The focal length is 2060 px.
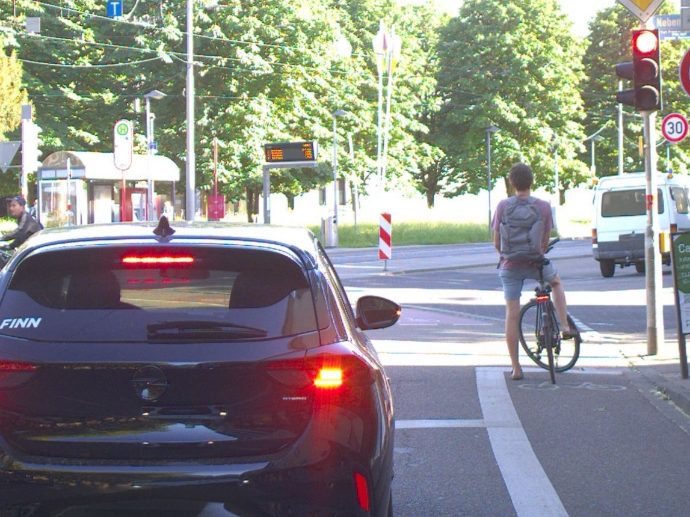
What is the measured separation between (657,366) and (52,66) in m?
58.0

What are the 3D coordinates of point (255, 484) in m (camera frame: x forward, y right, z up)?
(6.73, -0.29, -0.73)

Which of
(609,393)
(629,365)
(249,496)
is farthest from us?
(629,365)

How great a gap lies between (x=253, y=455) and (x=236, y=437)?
0.32 feet

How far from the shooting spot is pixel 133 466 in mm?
6866

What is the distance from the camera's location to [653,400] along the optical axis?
16.3 meters

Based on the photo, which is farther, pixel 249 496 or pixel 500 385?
pixel 500 385

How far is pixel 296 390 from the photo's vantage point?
6.99 metres

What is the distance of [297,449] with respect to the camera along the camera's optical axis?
6.94 meters

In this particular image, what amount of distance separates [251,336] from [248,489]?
0.53 meters

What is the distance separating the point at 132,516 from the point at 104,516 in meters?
0.11

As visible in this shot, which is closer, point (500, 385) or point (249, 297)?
point (249, 297)

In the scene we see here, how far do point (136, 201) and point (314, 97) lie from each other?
15.4 m

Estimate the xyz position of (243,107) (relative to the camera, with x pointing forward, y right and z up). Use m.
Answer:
(75.96, -3.73, 5.55)

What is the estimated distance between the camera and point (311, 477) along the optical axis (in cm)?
692

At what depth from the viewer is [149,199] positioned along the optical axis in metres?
63.4

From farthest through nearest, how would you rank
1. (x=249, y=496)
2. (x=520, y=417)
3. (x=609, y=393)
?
(x=609, y=393), (x=520, y=417), (x=249, y=496)

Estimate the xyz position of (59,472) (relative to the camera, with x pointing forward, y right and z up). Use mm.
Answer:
(6957, -966, -719)

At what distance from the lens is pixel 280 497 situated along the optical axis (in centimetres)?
697

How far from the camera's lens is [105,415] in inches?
279

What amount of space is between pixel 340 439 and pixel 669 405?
9.15 m

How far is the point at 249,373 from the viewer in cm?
694

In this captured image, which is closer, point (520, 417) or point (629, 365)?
point (520, 417)
